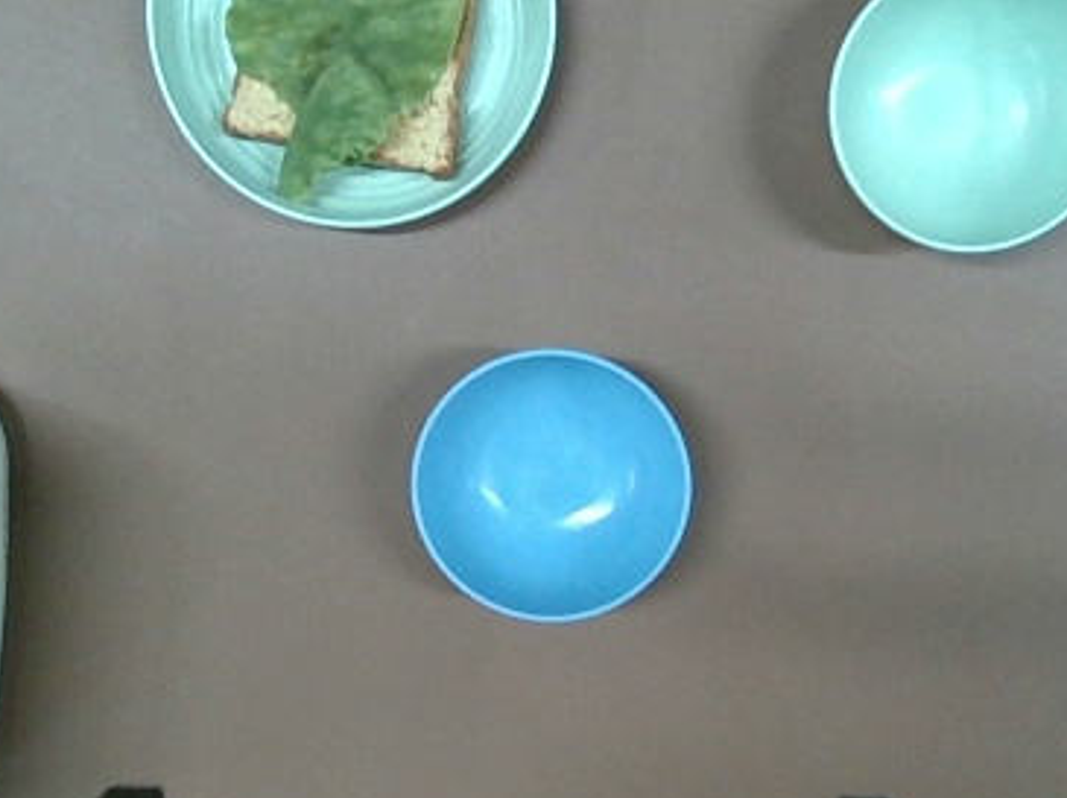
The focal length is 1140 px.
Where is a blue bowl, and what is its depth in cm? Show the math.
Pixel: (553, 475)
Edge pixels: (413, 486), (691, 486)
Span in the image = 691 - 413 = 278 px
Physical span ~ 13.7 cm
Distance from the camera = focal length * physical span / span in the image = 1140 * 13.7 / 278 = 56.2 cm
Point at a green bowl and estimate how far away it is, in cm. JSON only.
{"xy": [977, 83], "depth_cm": 55.7}
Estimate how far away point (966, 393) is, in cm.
58.9
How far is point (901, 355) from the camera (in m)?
0.59
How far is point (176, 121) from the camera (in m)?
0.58
